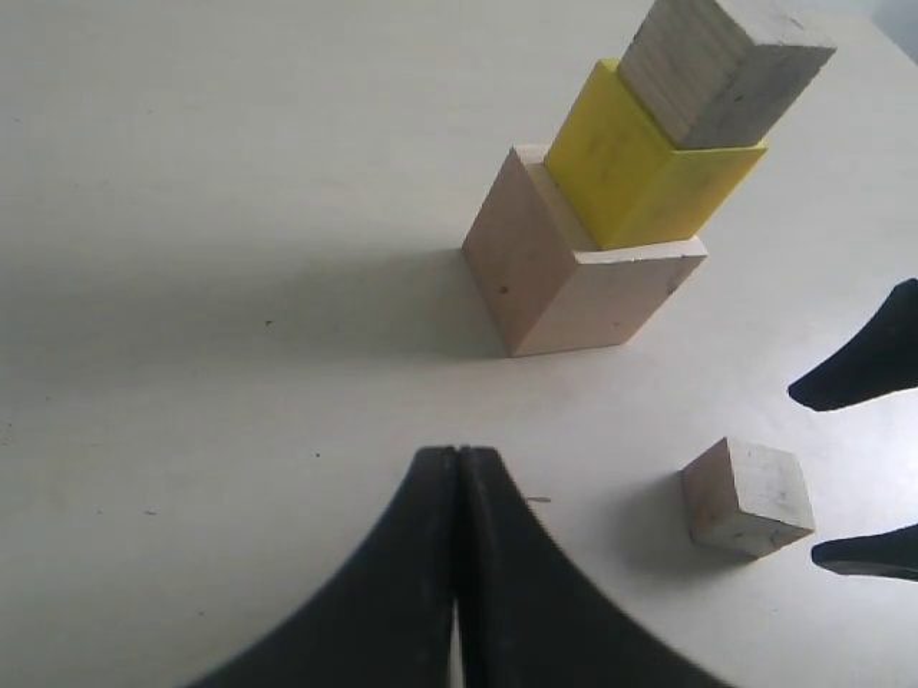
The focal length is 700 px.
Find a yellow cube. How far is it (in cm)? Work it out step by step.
Pixel: (639, 192)
Opposite edges: (562, 128), (712, 212)
Apparent span = √((712 - 562)² + (212 - 128)²) = 172 px
Real span ≈ 8.0 cm
Depth = focal length · real span / apparent span = 700 · 8.0 / 172 = 32.6 cm
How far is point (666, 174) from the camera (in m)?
0.291
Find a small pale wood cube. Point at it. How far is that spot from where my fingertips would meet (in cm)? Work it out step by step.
Where the fingertips would meet: at (466, 500), depth ≈ 12.0 cm
Small pale wood cube: at (748, 502), depth ≈ 31.7 cm
Forward = object depth - fingertip depth = 31.7 - 12.0 = 19.7 cm
Right of the fingertips ≈ 12.8 cm
Down from the fingertips ≈ 5.3 cm
Total distance = √(forward² + right² + down²) = √(19.7² + 12.8² + 5.3²) = 24.1 cm
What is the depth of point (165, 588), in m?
0.255
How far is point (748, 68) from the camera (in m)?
0.256
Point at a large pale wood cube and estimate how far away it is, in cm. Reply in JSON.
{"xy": [560, 294], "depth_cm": 33.2}
